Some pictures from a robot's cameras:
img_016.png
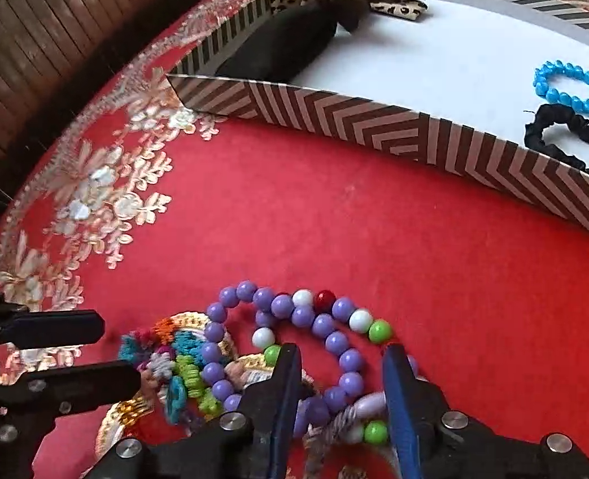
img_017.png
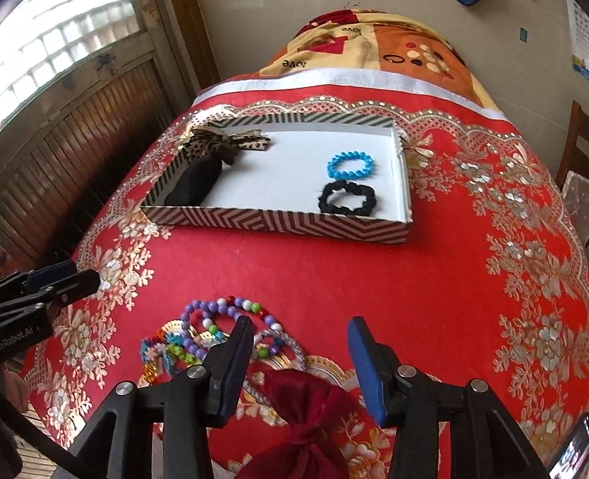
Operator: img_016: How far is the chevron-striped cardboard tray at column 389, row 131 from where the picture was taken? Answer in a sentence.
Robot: The range from the camera to the chevron-striped cardboard tray at column 389, row 131 is 0.160 m.
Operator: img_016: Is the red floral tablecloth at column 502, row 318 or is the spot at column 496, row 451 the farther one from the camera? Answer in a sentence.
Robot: Measured from the camera, the farther of the red floral tablecloth at column 502, row 318 and the spot at column 496, row 451 is the red floral tablecloth at column 502, row 318.
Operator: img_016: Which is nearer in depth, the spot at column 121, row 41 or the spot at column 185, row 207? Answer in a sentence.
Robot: Comparing the spot at column 121, row 41 with the spot at column 185, row 207, the nearer to the camera is the spot at column 185, row 207.
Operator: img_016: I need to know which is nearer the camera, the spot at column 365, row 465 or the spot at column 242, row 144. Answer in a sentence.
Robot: Between the spot at column 365, row 465 and the spot at column 242, row 144, the one closer to the camera is the spot at column 365, row 465.
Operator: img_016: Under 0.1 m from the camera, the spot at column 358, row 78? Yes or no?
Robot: no
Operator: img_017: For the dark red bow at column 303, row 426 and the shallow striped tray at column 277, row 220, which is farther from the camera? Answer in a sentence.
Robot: Between the shallow striped tray at column 277, row 220 and the dark red bow at column 303, row 426, the one that lies farther from the camera is the shallow striped tray.
